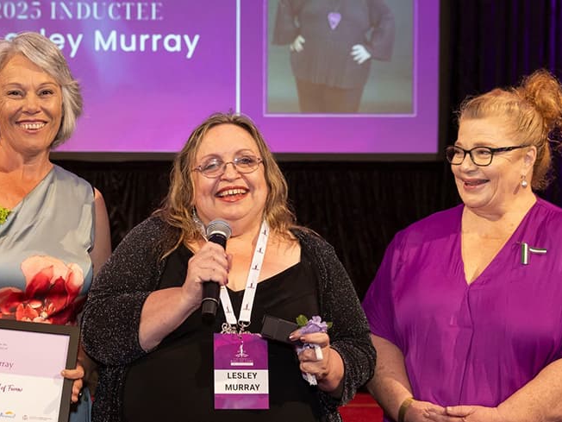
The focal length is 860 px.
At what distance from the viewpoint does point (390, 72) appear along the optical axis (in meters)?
6.13

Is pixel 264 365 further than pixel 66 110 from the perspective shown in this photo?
No

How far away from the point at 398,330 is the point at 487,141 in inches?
25.1

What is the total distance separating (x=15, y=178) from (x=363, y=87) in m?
3.80

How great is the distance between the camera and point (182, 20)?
6000 mm

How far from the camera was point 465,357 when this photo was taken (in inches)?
99.9

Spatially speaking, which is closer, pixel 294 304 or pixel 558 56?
pixel 294 304

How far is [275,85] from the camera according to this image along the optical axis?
19.9 feet

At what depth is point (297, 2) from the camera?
6022mm

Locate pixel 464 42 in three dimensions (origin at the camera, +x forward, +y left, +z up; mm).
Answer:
(6251, -1317, 1210)

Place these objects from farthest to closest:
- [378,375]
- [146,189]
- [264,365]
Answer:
[146,189], [378,375], [264,365]

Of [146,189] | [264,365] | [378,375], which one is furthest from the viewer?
[146,189]

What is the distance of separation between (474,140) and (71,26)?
4054 millimetres

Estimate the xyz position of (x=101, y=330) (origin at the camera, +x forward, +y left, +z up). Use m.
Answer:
(2.30, 0.48, -0.32)

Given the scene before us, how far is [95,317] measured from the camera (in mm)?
2323

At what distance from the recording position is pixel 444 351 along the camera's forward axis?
8.41 ft

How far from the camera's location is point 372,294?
2.82 metres

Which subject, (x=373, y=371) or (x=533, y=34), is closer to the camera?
(x=373, y=371)

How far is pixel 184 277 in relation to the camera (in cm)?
236

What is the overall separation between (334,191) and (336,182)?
2.6 inches

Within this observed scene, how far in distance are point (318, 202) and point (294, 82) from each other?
3.01ft

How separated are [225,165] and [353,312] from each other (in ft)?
1.82

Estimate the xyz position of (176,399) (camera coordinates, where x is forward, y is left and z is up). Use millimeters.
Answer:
(2278, 278, -500)
